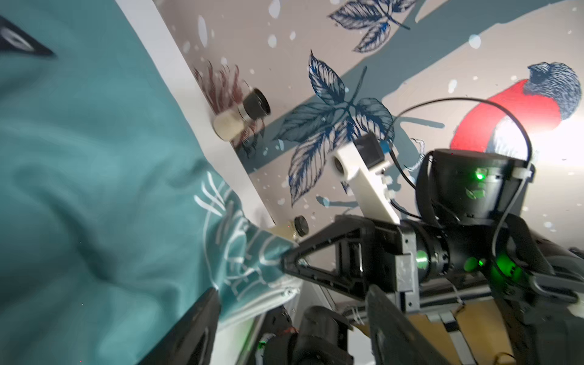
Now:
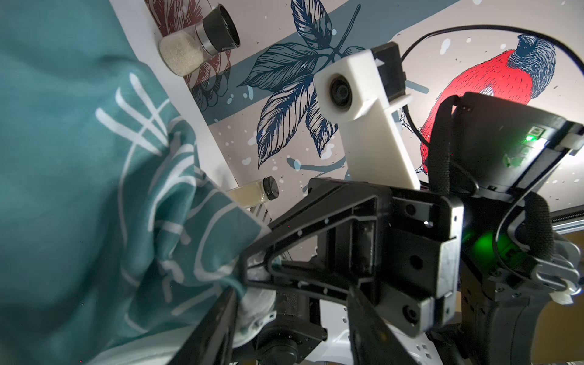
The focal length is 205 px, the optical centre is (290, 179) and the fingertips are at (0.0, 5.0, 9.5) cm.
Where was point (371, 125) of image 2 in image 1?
[360, 183]
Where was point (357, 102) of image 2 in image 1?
[346, 172]
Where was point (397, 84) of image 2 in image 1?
[376, 155]
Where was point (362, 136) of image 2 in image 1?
[357, 188]
